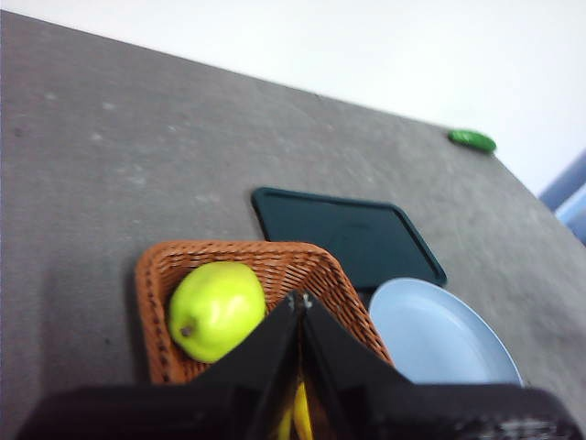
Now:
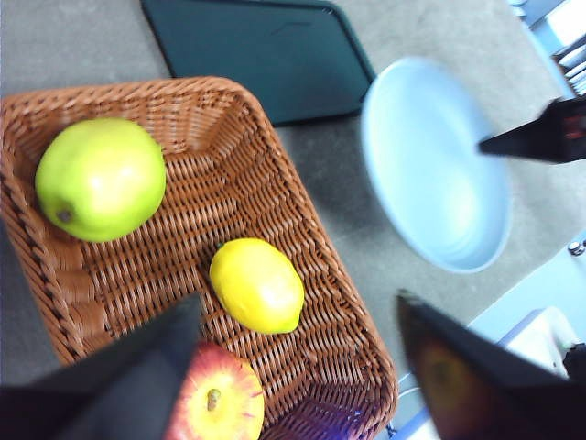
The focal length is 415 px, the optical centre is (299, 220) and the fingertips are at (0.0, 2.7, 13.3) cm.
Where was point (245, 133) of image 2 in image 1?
[327, 288]
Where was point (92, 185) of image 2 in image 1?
[212, 306]
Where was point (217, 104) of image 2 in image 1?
[306, 262]
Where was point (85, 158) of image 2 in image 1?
[211, 285]
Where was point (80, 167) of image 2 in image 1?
[206, 291]
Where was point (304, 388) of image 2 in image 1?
out of view
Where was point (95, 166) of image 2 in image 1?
[216, 292]
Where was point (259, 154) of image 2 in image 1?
[339, 305]
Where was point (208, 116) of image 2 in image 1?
[297, 272]
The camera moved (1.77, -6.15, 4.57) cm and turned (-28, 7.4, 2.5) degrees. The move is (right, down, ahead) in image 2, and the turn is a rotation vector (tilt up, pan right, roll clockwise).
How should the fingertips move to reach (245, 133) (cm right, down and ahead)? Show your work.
Match in image 1: (327, 288)
Lens distortion: small
With the camera's turn undone = (327, 288) rotated by (28, -7.4, -2.5) degrees = (271, 79)
Disparity in y = 79 - 133 = -54 px
Pixels from centre = 79 - 220 = -141 px
Depth = (focal length * move down - pixels from centre * move ahead) / disparity = (415 * (-6.15) - (-141) * 4.57) / (-54) = (-2552.25 - (-644.37)) / (-54) = -1907.88 / (-54) = 35.3 cm
Right of the camera = (x - centre x) * depth / focal length = (245 - 299) * 35.3 / 415 = -4.6 cm
Down from the camera = (y - centre y) * depth / focal length = (133 - 220) * 35.3 / 415 = -7.4 cm
From the fingertips = (right, down, depth) - fingertips = (-4.6, -7.4, 35.3) - (0.0, 2.7, 13.3) = (-4.6, -10.1, 22.0) cm
Would closing now pinch that exact spot? no
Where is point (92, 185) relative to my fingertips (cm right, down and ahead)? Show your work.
Match in image 1: (212, 306)
Lens distortion: small
With the camera's turn undone = (212, 306) rotated by (28, -7.4, -2.5) degrees = (150, 103)
Disparity in y = 103 - 185 = -82 px
Pixels from centre = 103 - 220 = -117 px
Depth = (focal length * move down - pixels from centre * move ahead) / disparity = (415 * (-6.15) - (-117) * 4.57) / (-82) = (-2552.25 - (-534.69)) / (-82) = -2017.56 / (-82) = 24.6 cm
Right of the camera = (x - centre x) * depth / focal length = (92 - 299) * 24.6 / 415 = -12.3 cm
Down from the camera = (y - centre y) * depth / focal length = (185 - 220) * 24.6 / 415 = -2.1 cm
From the fingertips = (right, down, depth) - fingertips = (-12.3, -2.1, 24.6) - (0.0, 2.7, 13.3) = (-12.3, -4.8, 11.3) cm
Would closing now pinch that exact spot? no
